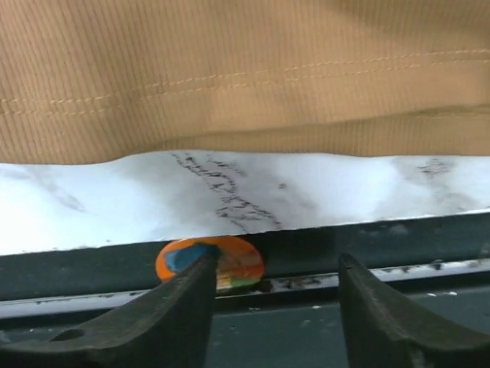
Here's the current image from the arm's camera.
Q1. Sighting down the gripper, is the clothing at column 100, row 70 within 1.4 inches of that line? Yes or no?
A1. No

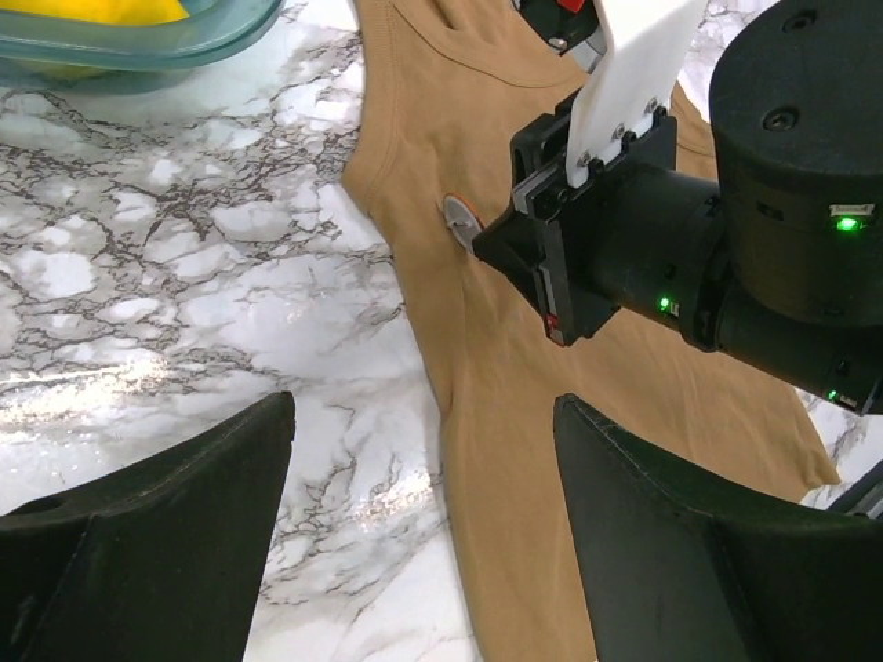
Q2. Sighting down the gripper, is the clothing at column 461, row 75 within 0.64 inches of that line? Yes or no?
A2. No

